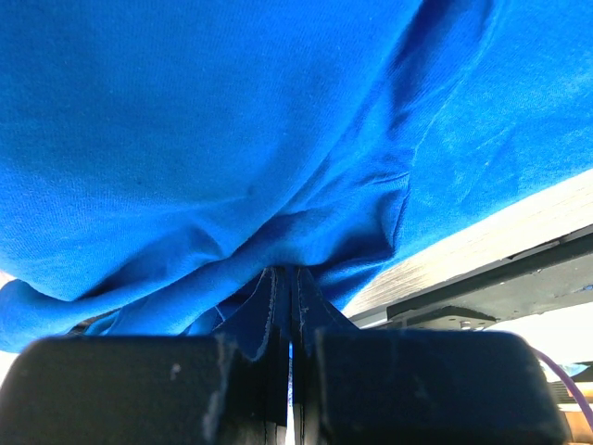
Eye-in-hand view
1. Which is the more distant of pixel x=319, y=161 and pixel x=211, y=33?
pixel x=319, y=161
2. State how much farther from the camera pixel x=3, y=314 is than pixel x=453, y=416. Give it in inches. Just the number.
5.6
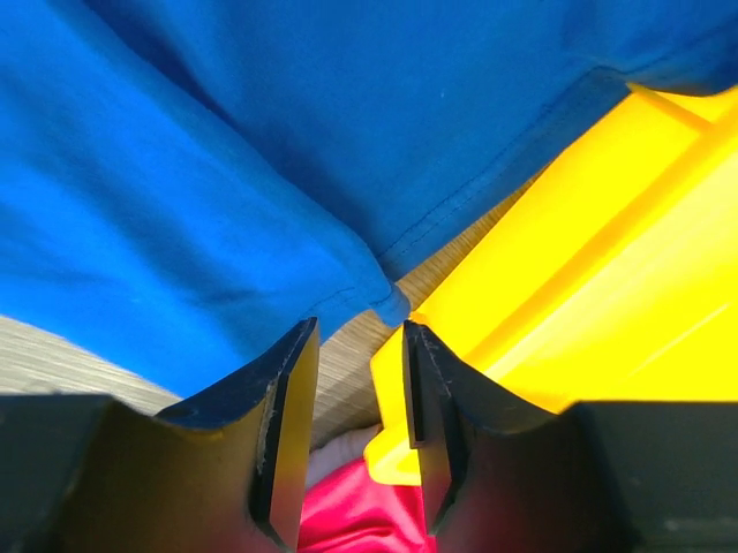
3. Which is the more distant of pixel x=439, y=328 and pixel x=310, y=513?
pixel x=310, y=513
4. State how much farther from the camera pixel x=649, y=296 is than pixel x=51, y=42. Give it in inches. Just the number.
6.4
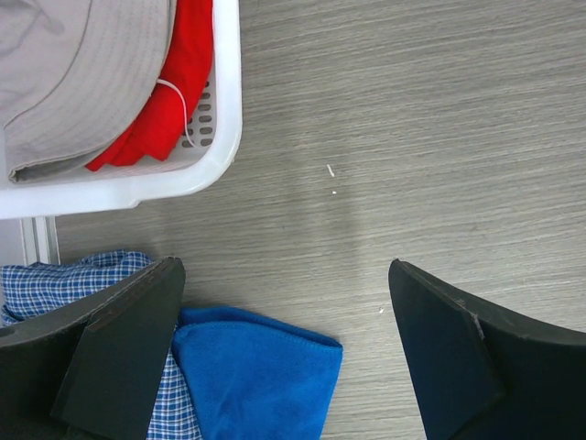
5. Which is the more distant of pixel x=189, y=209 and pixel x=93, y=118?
pixel x=189, y=209
